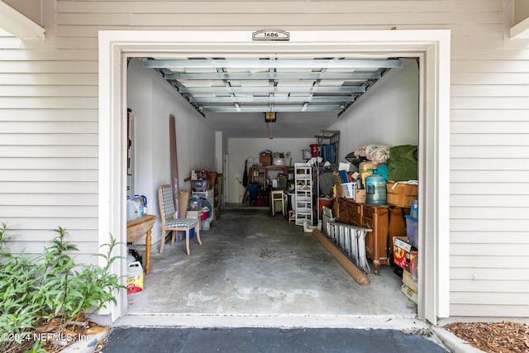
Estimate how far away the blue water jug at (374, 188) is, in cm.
281.1
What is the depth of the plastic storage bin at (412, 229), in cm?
225.6
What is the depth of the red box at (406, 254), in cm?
227.9
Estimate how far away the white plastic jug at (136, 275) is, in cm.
221.3
